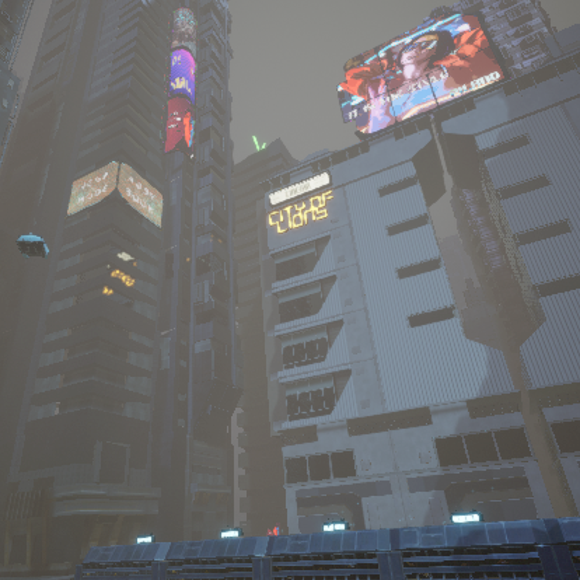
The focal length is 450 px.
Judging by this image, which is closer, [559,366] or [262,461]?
[559,366]

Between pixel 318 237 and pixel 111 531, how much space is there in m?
39.8

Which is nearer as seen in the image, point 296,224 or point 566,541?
point 566,541

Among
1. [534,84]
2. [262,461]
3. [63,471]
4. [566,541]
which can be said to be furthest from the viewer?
[262,461]

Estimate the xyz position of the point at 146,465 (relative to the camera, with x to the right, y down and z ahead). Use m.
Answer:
(-15.18, 18.41, 46.60)

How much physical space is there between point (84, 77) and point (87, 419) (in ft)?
180

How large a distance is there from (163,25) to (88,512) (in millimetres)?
77278

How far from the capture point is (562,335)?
42.7 m

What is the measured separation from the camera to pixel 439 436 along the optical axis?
4378 cm

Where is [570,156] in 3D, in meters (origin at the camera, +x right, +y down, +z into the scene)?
(29.60, -14.24, 48.99)

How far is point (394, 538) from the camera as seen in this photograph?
64.3 ft

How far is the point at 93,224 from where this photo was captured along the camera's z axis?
174ft

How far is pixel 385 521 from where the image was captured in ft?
141

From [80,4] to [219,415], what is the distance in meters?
74.9

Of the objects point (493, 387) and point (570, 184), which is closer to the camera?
point (493, 387)

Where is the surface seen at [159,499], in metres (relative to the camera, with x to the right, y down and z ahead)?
(-13.36, 21.14, 45.03)

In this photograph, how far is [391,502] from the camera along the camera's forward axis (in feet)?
142

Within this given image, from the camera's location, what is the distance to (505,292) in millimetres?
73717

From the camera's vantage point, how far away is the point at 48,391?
44955 mm

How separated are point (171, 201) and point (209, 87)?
996 inches

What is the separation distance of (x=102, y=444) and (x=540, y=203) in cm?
5024

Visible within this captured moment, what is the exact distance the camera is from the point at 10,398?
1743 inches

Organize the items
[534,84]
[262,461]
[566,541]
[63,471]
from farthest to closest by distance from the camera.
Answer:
1. [262,461]
2. [534,84]
3. [63,471]
4. [566,541]
